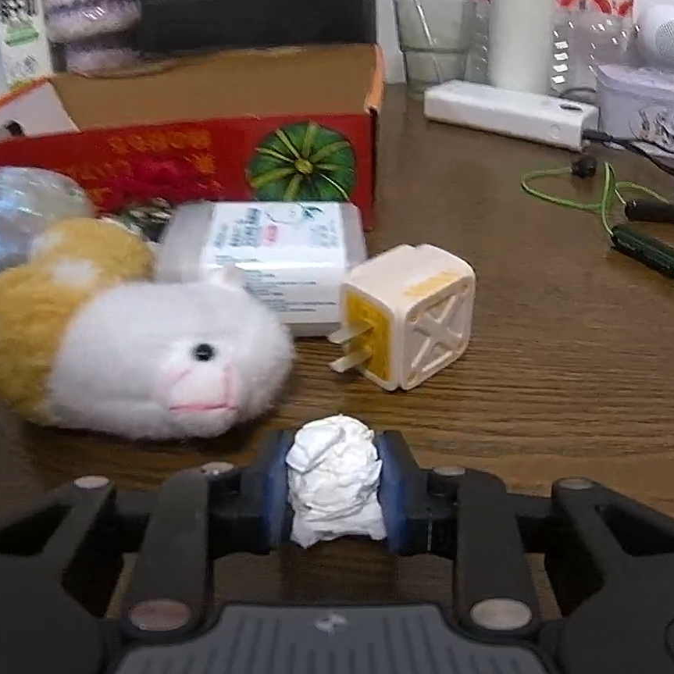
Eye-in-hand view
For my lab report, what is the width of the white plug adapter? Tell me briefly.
Around 5.3cm, I'd say.
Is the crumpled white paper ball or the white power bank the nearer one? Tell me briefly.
Looks like the crumpled white paper ball.
